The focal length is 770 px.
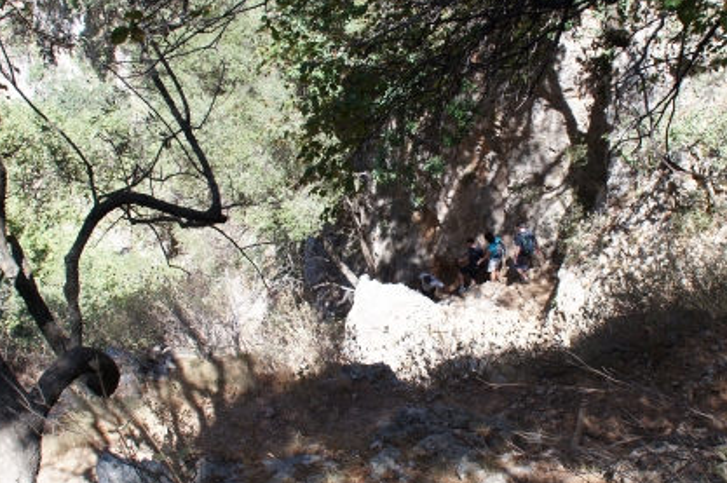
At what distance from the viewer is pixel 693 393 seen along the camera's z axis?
5.60m

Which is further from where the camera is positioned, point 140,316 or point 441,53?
point 140,316

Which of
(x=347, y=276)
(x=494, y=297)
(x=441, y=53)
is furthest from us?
(x=347, y=276)

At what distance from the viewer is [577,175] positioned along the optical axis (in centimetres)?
1466

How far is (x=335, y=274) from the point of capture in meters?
18.7

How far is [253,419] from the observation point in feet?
23.5

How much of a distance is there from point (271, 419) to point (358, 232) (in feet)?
32.2

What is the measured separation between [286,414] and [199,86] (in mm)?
12780

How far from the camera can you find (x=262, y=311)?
44.7 feet

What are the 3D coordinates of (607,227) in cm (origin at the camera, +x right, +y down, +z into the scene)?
(389, -22, 1202)

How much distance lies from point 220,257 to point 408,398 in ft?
35.7

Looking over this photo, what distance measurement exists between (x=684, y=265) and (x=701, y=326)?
1.73 m

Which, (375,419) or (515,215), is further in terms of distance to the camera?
(515,215)

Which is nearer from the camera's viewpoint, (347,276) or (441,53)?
(441,53)

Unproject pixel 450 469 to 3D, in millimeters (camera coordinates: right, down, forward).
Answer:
(580, 1516, 5077)

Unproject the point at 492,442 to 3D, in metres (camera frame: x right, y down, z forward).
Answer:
(0.93, 1.45, 5.50)

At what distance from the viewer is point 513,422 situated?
5.94 m

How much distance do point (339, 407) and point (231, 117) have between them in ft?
35.3

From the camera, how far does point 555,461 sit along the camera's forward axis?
521 cm

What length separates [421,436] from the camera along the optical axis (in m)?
5.63

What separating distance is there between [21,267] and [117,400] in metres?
2.60

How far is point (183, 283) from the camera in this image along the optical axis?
46.2 feet

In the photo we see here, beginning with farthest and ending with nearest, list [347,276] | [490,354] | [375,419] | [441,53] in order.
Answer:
[347,276] > [490,354] > [375,419] > [441,53]
